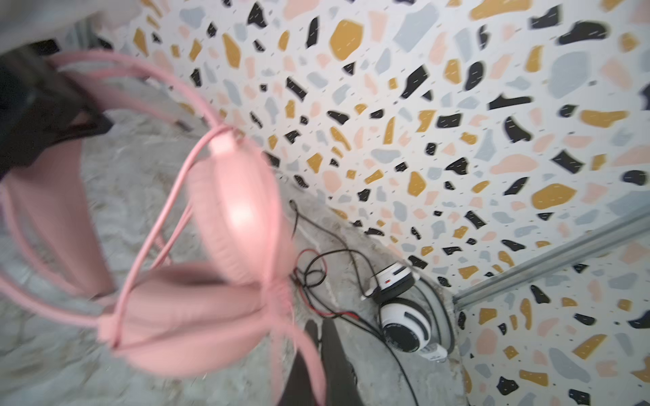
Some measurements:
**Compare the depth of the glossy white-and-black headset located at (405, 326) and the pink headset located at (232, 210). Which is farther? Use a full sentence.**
Seen from the camera, of the glossy white-and-black headset located at (405, 326) and the pink headset located at (232, 210) the further one is the glossy white-and-black headset.

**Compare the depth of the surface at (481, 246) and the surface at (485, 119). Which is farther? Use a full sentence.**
Seen from the camera, of the surface at (481, 246) and the surface at (485, 119) the further one is the surface at (481, 246).

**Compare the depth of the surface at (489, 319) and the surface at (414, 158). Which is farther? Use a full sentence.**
Seen from the camera, of the surface at (489, 319) and the surface at (414, 158) the further one is the surface at (489, 319).

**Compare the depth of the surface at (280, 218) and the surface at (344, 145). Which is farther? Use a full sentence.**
Seen from the camera, of the surface at (280, 218) and the surface at (344, 145) the further one is the surface at (344, 145).

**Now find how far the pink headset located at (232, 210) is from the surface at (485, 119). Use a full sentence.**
The pink headset located at (232, 210) lies at a distance from the surface at (485, 119) of about 487 mm.

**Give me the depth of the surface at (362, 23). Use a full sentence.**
From the viewpoint of this photo, the surface at (362, 23) is 406 mm away.

